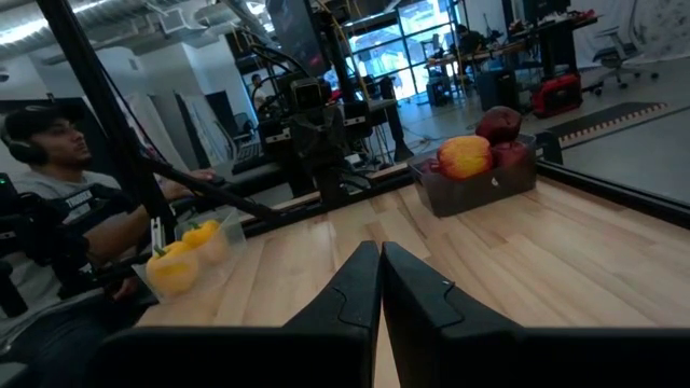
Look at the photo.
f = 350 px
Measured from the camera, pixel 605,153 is 2.6 metres away.
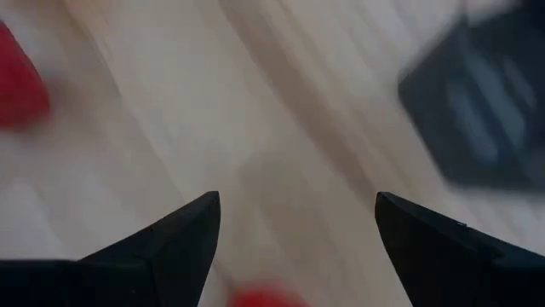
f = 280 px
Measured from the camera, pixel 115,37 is 0.2 metres away.
